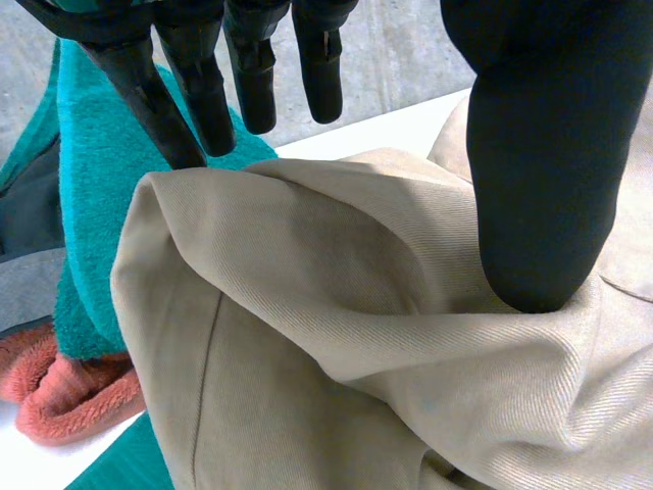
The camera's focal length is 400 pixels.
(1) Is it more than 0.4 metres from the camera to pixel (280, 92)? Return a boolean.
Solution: true
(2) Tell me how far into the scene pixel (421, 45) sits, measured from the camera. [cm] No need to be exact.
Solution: Somewhere near 62 centimetres.
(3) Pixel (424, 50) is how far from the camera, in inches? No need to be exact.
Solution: Somewhere near 24 inches.
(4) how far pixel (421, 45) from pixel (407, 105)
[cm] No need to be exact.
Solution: Estimated: 9 centimetres.
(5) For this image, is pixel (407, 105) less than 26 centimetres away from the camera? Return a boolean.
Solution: false
